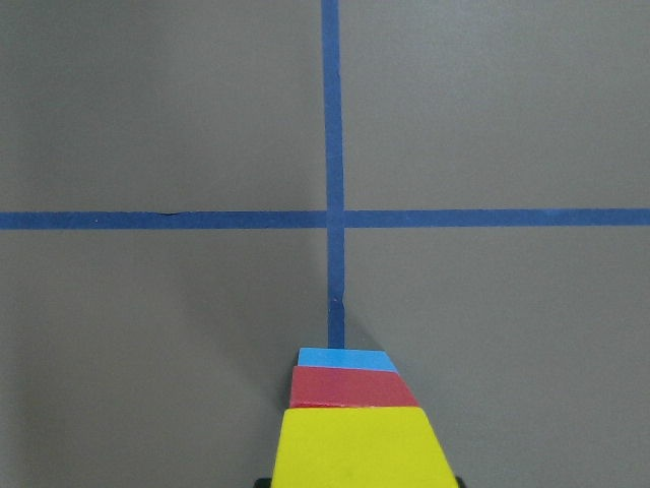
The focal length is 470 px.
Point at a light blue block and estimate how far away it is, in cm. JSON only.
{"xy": [312, 356], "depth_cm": 25.7}
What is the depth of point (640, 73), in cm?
27.6
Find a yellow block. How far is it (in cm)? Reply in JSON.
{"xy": [332, 447], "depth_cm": 15.1}
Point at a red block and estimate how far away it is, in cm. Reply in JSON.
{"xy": [317, 386], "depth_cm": 20.4}
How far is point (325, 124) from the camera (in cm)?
27.3
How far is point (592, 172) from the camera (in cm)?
27.6
